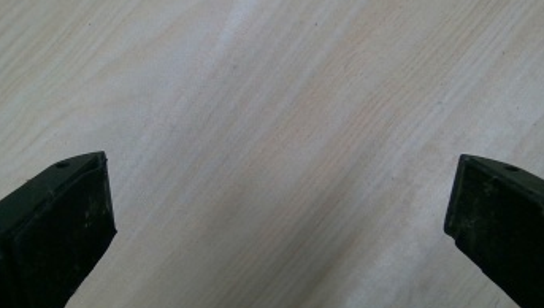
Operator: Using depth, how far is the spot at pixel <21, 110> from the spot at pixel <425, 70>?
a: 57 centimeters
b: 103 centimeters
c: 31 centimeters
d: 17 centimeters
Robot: d
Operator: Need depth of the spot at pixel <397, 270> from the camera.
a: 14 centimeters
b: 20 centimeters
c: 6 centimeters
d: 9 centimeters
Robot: a
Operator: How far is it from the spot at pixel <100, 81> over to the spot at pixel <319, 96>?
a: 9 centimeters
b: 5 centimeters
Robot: a
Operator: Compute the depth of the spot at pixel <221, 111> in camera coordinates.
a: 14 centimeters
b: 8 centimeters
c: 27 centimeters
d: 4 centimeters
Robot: a
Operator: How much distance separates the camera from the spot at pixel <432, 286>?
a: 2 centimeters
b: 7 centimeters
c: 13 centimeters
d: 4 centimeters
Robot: c
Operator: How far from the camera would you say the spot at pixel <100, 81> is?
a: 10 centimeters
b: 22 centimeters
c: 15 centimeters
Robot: c
